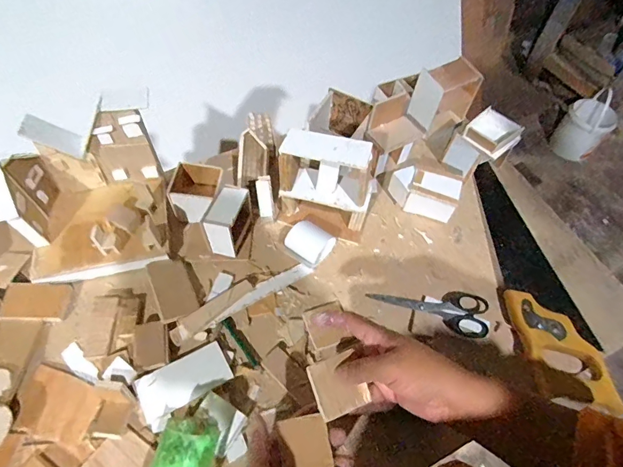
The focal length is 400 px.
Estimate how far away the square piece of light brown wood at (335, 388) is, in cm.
38.1
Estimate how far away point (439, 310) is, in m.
0.529
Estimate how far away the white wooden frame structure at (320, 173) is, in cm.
52.6
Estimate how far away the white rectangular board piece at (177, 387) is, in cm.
46.3
